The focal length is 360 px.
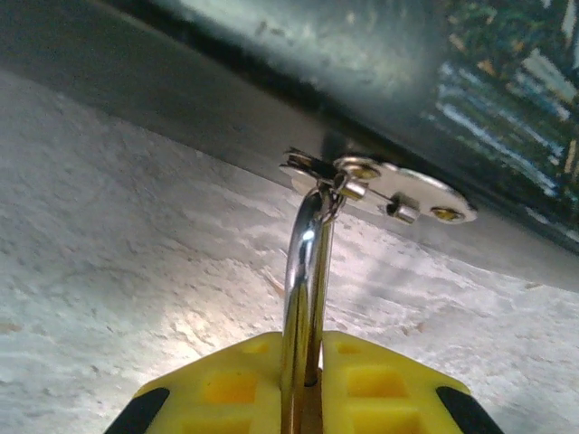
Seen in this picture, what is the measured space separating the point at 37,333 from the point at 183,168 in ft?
0.21

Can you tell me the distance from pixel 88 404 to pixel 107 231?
0.05 m

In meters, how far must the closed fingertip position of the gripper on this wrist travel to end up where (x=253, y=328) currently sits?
0.04

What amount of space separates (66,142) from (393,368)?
0.340ft

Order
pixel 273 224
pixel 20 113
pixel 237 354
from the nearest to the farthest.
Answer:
pixel 237 354 → pixel 20 113 → pixel 273 224

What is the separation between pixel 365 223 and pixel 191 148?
0.228 feet

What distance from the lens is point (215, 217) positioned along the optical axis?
11.8 centimetres

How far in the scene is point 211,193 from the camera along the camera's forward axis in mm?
117

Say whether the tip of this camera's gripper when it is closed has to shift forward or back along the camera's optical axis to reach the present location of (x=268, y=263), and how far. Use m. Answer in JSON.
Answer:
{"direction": "forward", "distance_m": 0.032}

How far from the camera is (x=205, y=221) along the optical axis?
117mm

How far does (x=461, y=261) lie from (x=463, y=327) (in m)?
0.03

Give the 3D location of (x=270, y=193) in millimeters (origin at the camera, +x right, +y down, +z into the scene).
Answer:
(-6, -8, 123)

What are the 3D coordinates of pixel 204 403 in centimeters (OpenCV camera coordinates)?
(-1.4, 3.2, 6.0)

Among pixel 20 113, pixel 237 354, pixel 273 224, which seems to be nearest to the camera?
pixel 237 354

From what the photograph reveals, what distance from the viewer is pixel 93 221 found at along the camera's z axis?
0.10 metres

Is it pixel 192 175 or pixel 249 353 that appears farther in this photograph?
pixel 192 175

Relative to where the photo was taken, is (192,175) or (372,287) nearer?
(192,175)

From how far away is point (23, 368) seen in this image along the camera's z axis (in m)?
0.10

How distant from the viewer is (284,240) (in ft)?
0.42

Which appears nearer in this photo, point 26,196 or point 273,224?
point 26,196

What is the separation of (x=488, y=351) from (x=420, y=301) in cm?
5.1

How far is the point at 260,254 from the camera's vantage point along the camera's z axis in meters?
0.12

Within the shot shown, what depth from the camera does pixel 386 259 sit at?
143 mm

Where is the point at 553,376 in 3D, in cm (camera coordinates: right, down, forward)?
(13.9, 8.3, 18.3)

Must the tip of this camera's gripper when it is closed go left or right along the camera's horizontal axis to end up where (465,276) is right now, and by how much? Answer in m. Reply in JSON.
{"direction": "right", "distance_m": 0.078}

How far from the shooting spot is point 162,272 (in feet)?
0.37

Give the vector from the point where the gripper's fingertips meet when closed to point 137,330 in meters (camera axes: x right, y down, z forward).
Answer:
(-0.050, 0.002, 0.019)
